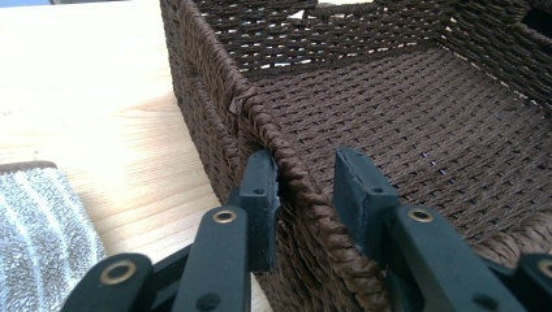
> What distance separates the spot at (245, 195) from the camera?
0.073 meters.
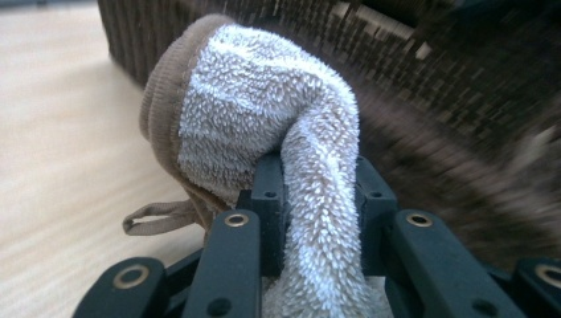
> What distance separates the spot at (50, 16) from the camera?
0.364 meters.
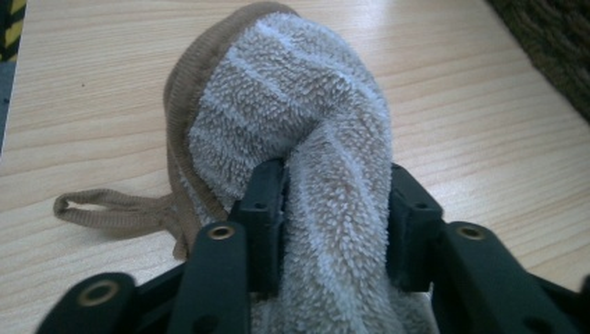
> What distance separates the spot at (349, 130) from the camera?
0.086 meters.
